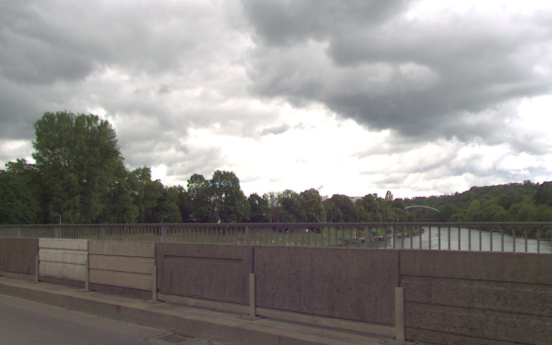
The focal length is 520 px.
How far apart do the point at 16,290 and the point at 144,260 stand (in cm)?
373

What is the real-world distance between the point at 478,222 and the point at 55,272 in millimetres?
7934

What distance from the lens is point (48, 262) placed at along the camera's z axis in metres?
10.5

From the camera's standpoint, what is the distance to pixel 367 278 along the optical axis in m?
5.33

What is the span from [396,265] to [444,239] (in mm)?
1660

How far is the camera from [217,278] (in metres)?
6.91

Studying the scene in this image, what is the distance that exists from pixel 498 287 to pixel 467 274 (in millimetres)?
293

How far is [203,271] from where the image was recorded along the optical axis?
7.12 meters

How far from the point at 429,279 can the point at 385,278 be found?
468mm

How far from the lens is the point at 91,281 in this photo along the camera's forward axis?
30.3ft

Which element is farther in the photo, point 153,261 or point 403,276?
point 153,261

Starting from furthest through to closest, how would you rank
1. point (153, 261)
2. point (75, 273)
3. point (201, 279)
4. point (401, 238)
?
point (75, 273) → point (153, 261) → point (201, 279) → point (401, 238)

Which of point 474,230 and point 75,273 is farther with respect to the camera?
point 75,273

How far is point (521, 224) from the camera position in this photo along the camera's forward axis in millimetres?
5793

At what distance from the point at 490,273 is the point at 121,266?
6.04 m

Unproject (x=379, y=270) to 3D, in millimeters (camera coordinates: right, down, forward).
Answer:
(1053, 967, 5207)

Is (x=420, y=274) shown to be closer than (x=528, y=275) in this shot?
No

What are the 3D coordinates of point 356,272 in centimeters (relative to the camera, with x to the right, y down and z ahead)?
(85, 103, 544)

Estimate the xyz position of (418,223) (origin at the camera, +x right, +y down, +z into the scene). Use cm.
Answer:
(185, 64, 667)

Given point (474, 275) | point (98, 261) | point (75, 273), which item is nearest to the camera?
point (474, 275)

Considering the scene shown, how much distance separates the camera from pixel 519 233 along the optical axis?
19.2ft

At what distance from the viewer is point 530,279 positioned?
423 cm

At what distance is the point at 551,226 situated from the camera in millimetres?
5536
